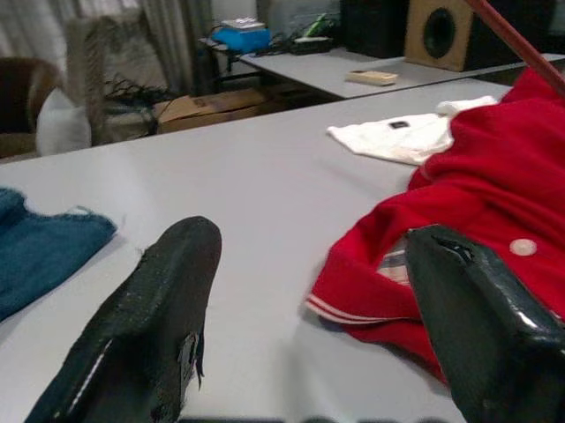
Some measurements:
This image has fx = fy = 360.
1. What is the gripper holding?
Nothing between its fingers.
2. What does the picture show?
A gripper's two dark fingers are over a pale table with red, white and blue fabric items on it, and another table with equipment stands behind.
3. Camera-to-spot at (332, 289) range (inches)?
9.1
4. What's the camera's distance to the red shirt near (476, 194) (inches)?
9.5
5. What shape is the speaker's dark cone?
Round.
